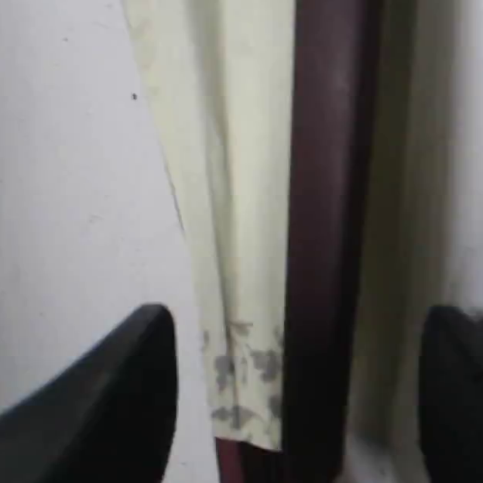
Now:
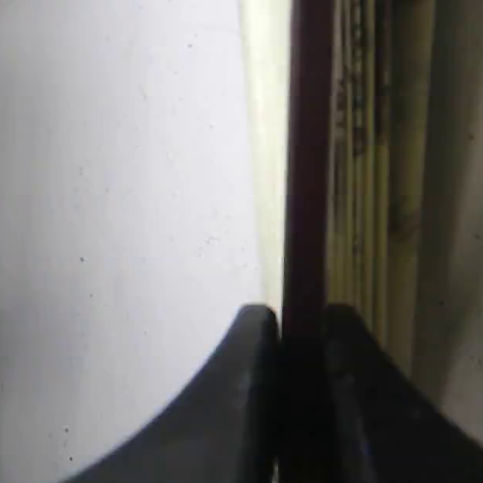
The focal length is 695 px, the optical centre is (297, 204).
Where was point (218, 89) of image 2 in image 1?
[95, 80]
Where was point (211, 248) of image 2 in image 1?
[97, 230]
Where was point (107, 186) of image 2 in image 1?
[2, 181]
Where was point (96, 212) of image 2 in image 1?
out of view
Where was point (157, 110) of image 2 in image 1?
[43, 103]
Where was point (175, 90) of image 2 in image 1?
[58, 83]
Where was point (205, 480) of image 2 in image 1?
on the gripper
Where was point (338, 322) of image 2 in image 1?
on the gripper
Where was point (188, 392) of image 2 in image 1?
on the gripper
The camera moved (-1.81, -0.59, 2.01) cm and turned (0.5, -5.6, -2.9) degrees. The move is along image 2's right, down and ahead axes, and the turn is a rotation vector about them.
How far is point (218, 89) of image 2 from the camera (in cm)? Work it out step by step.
In image 1: (95, 80)
Lens distortion: small
Without the rotation = (95, 80) rotated by (-0.5, 5.6, 2.9) degrees = (173, 81)
Shift in x = 173 - 218 = -45 px
Pixels from centre = 173 - 297 = -124 px
Depth = (focal length × move right - pixels from centre × move ahead) / shift = (695 × (-1.81) - (-124) × 2.01) / (-45) = (-1257.95 - (-249.24)) / (-45) = -1008.71 / (-45) = 22.4 cm
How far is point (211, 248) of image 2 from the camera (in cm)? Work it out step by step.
In image 1: (97, 230)
Lens distortion: small
Without the rotation = (97, 230) rotated by (-0.5, 5.6, 2.9) degrees = (168, 227)
Shift in x = 168 - 211 = -43 px
Pixels from centre = 168 - 297 = -129 px
Depth = (focal length × move right - pixels from centre × move ahead) / shift = (695 × (-1.81) - (-129) × 2.01) / (-43) = (-1257.95 - (-259.29)) / (-43) = -998.66 / (-43) = 23.2 cm
